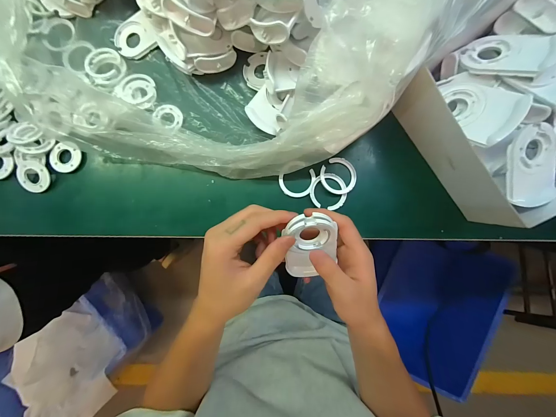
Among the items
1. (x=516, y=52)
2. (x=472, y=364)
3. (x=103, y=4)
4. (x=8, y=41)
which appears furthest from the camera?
(x=472, y=364)

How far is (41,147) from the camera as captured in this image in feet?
1.093

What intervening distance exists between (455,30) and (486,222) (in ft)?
0.720

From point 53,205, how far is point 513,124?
1.895 ft

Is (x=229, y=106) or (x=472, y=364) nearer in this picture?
(x=229, y=106)

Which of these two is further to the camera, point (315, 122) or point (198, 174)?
point (198, 174)

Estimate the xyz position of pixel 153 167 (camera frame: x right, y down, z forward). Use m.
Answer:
(-0.180, -0.059, 0.338)

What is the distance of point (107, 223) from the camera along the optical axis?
342 mm

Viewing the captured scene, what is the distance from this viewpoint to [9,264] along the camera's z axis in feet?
1.234

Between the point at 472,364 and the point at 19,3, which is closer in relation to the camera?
the point at 19,3

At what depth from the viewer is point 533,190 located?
0.249 m

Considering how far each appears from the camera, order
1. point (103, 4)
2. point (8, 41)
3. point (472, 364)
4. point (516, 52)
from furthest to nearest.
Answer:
point (472, 364) > point (103, 4) > point (8, 41) > point (516, 52)

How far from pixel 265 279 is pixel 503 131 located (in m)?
0.277

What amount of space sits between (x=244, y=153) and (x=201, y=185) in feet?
0.286

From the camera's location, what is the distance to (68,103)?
0.326 m

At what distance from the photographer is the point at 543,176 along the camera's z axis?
0.817 ft

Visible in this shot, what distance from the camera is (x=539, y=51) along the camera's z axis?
0.243m

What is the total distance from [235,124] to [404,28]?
220 mm

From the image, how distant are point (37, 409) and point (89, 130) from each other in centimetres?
119.6

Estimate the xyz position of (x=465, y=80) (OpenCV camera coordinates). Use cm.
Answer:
(22.0, -15.0, 27.5)

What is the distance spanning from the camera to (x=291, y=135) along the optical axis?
0.263 m

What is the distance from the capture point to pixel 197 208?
33.1cm

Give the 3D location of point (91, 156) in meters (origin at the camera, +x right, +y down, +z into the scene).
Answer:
(-0.269, -0.074, 0.337)
